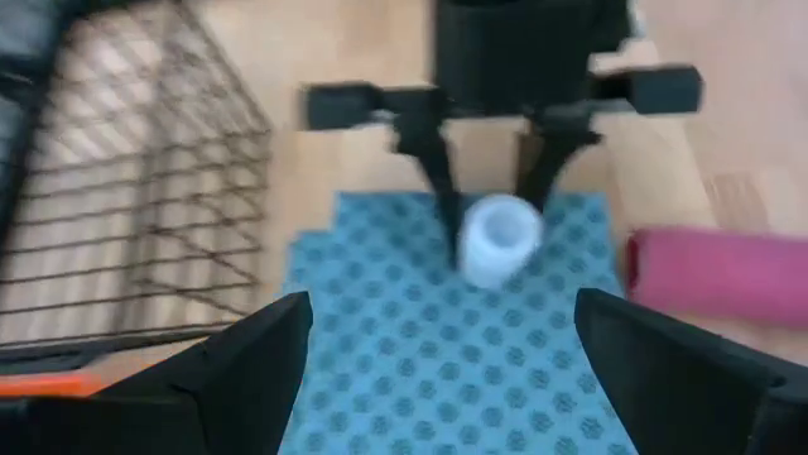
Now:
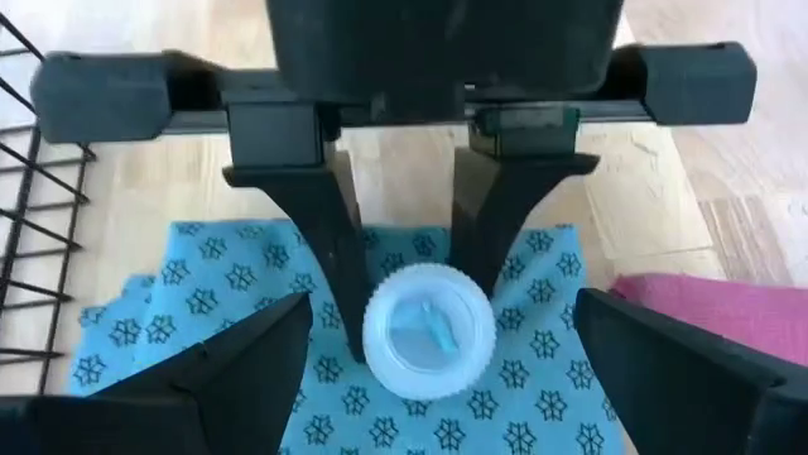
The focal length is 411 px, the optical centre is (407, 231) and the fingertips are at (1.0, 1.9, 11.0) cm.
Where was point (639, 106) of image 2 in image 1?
[627, 103]
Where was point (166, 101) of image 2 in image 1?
[366, 107]
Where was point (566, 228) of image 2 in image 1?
[595, 192]
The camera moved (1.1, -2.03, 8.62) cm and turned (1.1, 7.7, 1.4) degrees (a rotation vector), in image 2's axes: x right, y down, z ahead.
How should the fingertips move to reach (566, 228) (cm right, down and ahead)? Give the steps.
Same point in image 1: (595, 192)
Lens distortion: small
Corrected for the turn = (595, 192) rotated by (-1.1, -7.7, -1.4) degrees = (531, 198)
Disparity in x = 531 - 566 = -35 px
Pixels from centre = 531 - 407 = 124 px
Depth = (focal length × move right - pixels from centre × move ahead) / disparity = (411 × 1.1 - 124 × 8.62) / (-35) = (452.1 - 1068.88) / (-35) = -616.78 / (-35) = 17.6 cm
Right of the camera = (x - centre x) × depth / focal length = (566 - 407) × 17.6 / 411 = 6.8 cm
Down from the camera = (y - centre y) × depth / focal length = (228 - 231) × 17.6 / 411 = -0.1 cm
From the fingertips = (right, down, depth) - fingertips = (6.8, -0.1, 17.6) - (1.0, 1.9, 11.0) = (5.8, -2.0, 6.6) cm
Would closing now pinch that exact spot? no
